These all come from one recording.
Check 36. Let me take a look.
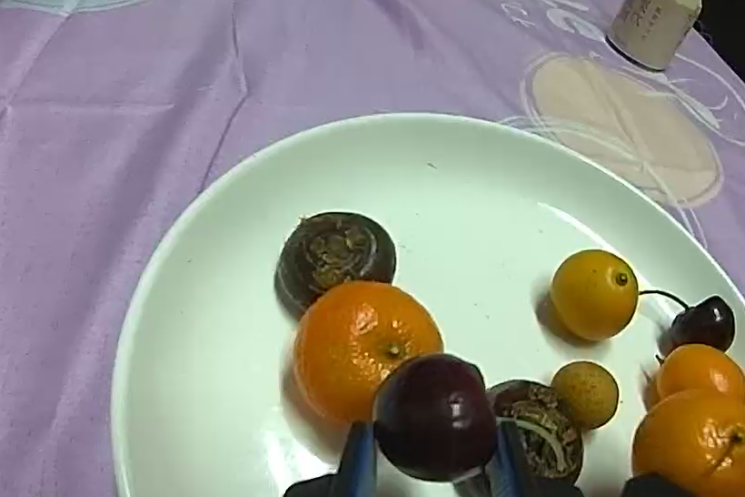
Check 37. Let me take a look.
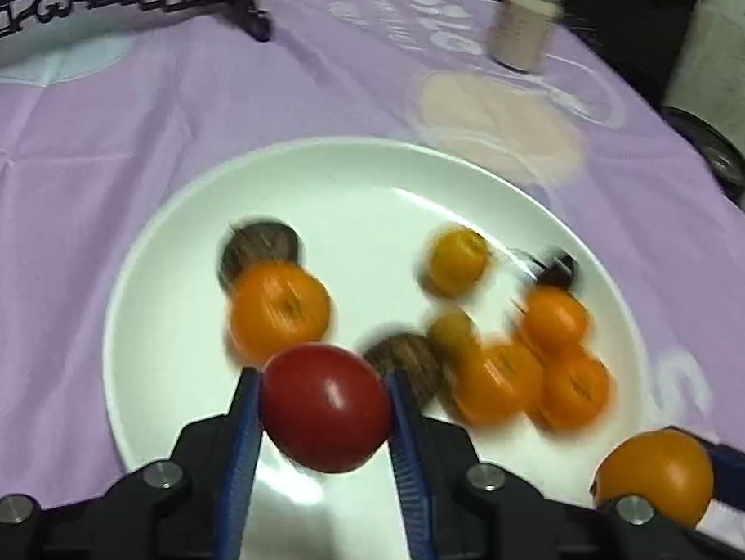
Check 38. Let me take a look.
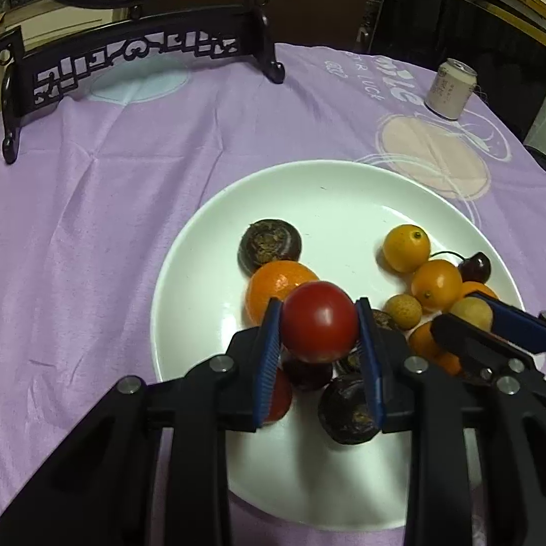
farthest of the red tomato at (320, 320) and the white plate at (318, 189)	the white plate
